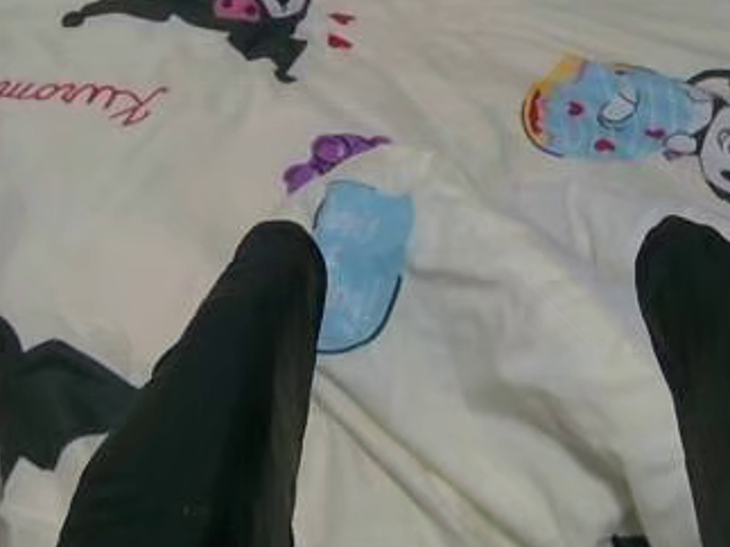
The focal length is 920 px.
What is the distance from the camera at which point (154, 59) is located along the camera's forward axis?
0.721m

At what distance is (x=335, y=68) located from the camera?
71.9cm

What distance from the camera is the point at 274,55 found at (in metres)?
0.736

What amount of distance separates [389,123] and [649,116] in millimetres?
186

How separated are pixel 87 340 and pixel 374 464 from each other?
0.686 feet

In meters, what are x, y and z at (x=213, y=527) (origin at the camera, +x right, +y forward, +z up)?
(-0.010, 0.066, -0.017)

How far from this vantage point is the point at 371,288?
0.402m

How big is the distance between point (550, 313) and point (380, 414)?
0.083 meters

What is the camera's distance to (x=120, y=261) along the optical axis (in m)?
0.568

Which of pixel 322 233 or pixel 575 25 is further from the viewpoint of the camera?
pixel 575 25

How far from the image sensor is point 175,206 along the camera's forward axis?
23.73 inches

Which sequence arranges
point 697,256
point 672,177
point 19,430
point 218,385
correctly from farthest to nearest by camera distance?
point 672,177 > point 19,430 > point 697,256 > point 218,385

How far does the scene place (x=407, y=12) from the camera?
774mm

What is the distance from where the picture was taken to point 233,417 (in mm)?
72

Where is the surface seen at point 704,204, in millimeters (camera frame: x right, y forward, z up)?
(218, 586, 44)

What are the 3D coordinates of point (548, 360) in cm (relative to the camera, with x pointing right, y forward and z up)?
(7.1, 36.2, -3.3)

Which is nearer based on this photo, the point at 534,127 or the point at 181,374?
the point at 181,374

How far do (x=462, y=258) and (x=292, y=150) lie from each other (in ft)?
0.914

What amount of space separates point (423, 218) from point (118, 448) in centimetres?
33.8

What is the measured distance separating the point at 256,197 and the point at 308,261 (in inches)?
20.25

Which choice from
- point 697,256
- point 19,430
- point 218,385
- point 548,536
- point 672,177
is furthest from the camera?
point 672,177

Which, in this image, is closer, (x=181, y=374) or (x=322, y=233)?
(x=181, y=374)

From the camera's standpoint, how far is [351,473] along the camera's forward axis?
1.302 ft
